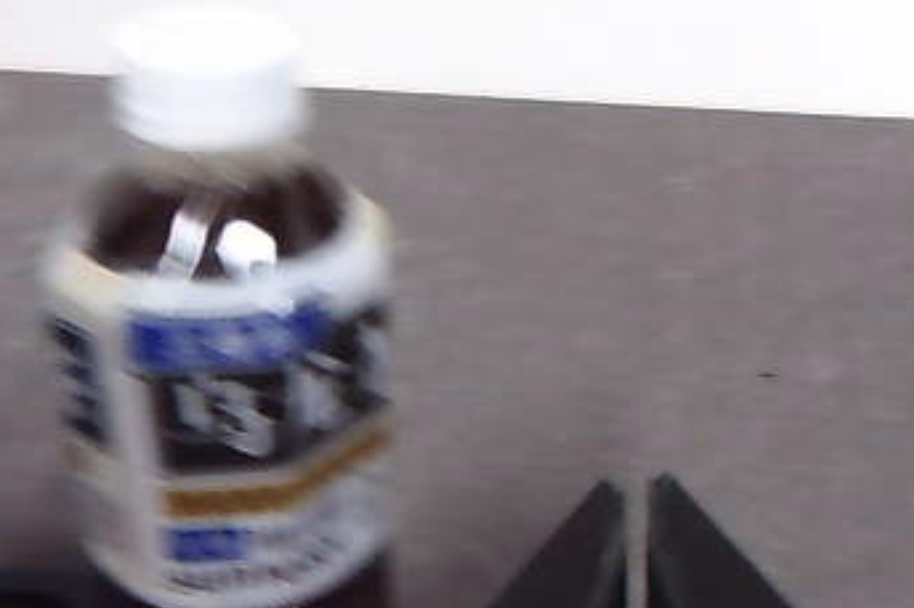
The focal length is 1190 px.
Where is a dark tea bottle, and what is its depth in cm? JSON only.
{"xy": [216, 277], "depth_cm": 20.5}
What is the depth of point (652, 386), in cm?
47.5
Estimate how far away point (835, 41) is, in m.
0.71
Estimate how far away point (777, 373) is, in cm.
48.7
